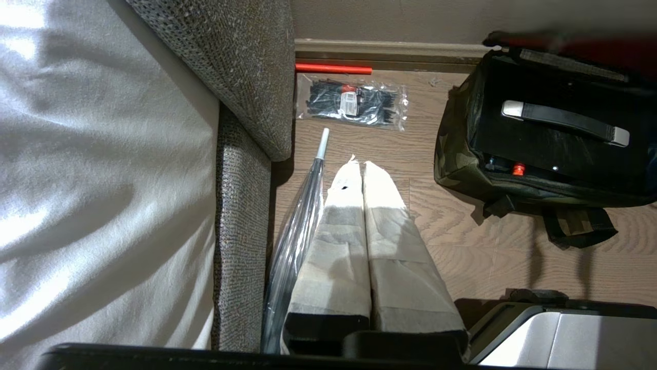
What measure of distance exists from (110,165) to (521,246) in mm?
683

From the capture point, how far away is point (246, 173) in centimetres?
39.0

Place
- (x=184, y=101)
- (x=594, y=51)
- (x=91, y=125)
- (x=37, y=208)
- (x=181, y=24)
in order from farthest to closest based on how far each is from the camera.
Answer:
1. (x=594, y=51)
2. (x=184, y=101)
3. (x=181, y=24)
4. (x=91, y=125)
5. (x=37, y=208)

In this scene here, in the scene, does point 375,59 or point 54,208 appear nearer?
point 54,208

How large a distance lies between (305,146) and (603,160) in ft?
1.661

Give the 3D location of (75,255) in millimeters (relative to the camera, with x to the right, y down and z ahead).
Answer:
(-120, 31, 160)

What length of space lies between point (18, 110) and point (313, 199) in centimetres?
52.4

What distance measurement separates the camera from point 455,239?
0.644 metres

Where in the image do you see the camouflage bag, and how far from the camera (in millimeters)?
[464,159], 536 millimeters

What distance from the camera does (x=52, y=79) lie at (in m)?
0.146

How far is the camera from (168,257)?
232mm

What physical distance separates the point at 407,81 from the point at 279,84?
36.8 cm

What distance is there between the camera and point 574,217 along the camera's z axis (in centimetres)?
56.0

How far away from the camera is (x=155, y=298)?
0.218 meters

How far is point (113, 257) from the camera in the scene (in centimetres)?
18.0

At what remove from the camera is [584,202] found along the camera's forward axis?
1.679ft

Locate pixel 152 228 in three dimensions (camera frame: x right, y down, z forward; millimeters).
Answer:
(-109, 25, 211)

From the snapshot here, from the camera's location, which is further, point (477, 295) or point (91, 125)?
point (477, 295)
